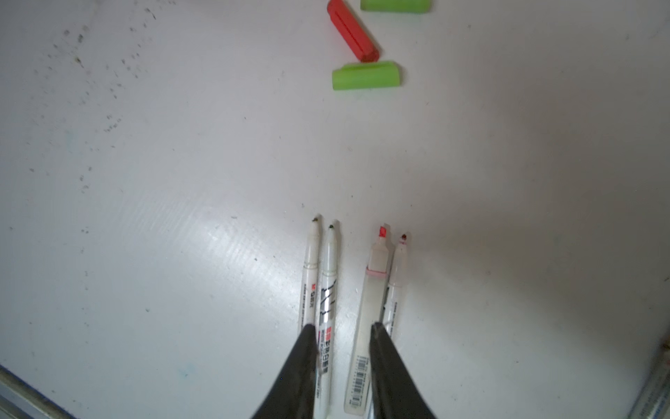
What's the depth to the surface at (305, 204)? In centimetres, please.
16.2
What's the depth to the red cap at (353, 30)? In centimetres, please.
14.7
What's the depth to the surface at (451, 97)? In centimetres, please.
15.7
What's the depth to the surface at (276, 394)? In centimetres, please.
6.3
